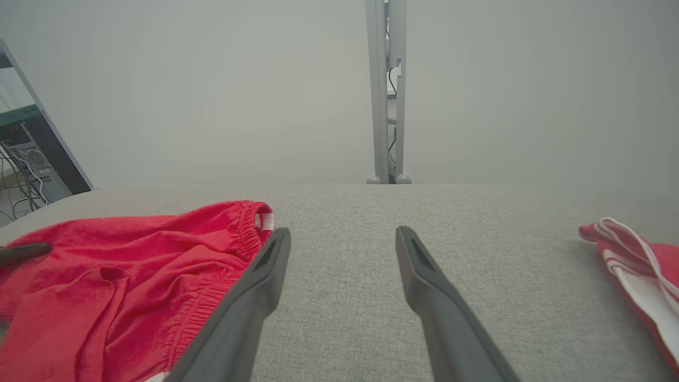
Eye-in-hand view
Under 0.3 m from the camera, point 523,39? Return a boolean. false
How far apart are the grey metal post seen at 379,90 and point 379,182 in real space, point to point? 0.218 m
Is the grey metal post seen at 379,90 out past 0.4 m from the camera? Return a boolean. true
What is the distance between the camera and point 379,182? 0.676 m
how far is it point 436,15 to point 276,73 0.344 m
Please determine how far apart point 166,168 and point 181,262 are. 0.729 m
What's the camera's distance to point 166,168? 0.777 m
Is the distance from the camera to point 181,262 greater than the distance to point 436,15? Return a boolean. false
